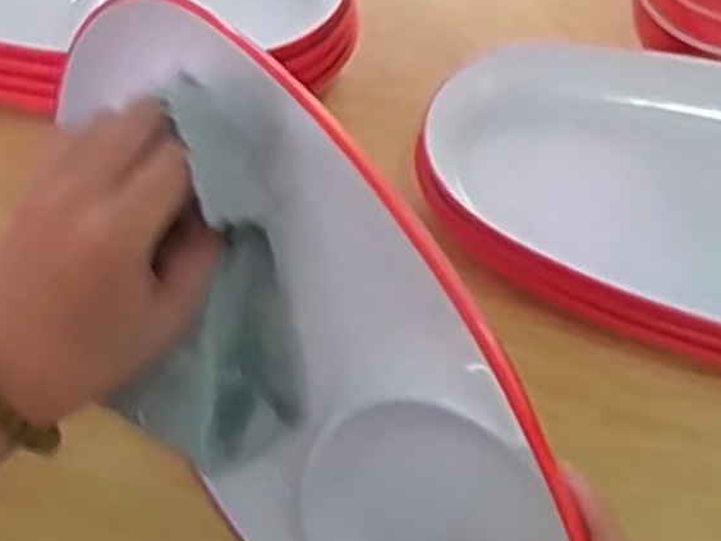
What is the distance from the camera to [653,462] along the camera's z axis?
0.49m

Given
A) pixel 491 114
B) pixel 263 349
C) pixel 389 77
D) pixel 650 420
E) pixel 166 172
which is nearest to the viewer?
pixel 166 172

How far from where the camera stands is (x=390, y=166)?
23.31 inches

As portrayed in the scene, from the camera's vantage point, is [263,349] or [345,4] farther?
[345,4]

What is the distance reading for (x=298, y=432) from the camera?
446mm

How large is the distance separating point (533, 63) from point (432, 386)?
24.9cm

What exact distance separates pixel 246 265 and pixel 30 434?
0.12m

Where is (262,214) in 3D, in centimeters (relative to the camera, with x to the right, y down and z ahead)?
(-4.0, -2.3, 42.2)

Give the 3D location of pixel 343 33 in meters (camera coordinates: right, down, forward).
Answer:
(-0.010, -0.132, 0.583)

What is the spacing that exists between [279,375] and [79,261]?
10.6 cm

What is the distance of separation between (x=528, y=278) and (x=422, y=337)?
155 millimetres

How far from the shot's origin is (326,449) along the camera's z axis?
423 millimetres

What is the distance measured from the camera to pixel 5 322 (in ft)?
1.32

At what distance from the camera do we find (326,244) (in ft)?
1.34

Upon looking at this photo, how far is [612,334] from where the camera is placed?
0.53 meters

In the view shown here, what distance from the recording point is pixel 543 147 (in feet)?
1.88

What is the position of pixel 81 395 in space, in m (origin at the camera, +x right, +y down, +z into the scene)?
(-0.114, 0.051, 0.414)

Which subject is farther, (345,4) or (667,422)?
(345,4)

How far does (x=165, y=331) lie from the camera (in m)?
0.42

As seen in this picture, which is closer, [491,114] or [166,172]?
[166,172]

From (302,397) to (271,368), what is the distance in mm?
22

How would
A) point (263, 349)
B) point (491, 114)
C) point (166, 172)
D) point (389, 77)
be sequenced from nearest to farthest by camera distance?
point (166, 172)
point (263, 349)
point (491, 114)
point (389, 77)

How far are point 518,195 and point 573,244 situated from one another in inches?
1.65
